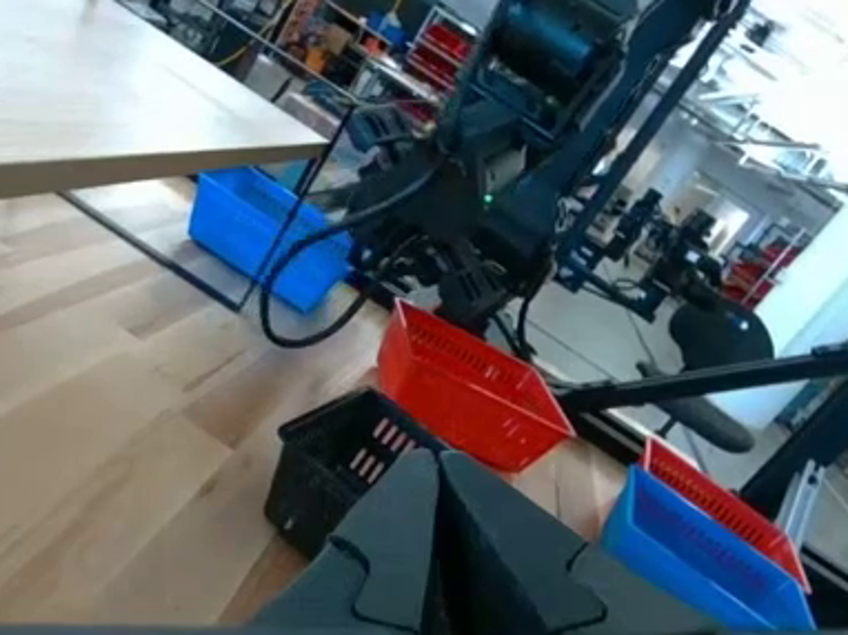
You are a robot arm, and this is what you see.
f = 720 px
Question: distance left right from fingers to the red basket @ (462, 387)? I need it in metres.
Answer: 0.049 m right.

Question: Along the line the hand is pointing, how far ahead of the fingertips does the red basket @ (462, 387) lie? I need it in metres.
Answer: Approx. 0.409 m.

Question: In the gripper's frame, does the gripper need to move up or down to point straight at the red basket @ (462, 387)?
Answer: Down.

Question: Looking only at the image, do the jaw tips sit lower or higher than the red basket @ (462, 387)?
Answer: Lower.

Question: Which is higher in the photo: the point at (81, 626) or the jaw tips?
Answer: The jaw tips.

